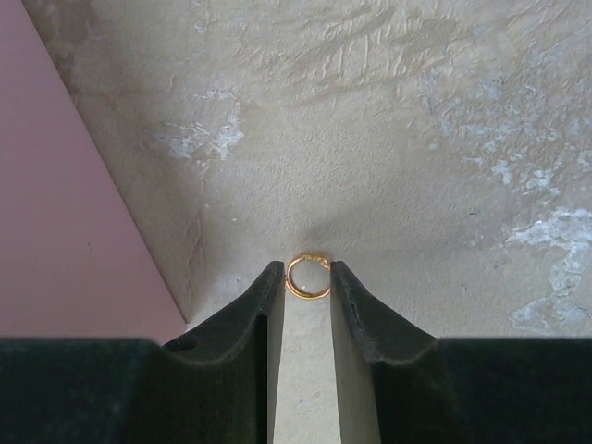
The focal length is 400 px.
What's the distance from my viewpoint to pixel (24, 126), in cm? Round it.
13 centimetres
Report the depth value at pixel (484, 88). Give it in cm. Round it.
14 centimetres
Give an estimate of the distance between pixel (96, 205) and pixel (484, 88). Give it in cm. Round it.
15 centimetres
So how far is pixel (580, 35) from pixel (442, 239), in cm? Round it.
8 centimetres
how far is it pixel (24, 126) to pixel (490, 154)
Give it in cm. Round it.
16 centimetres
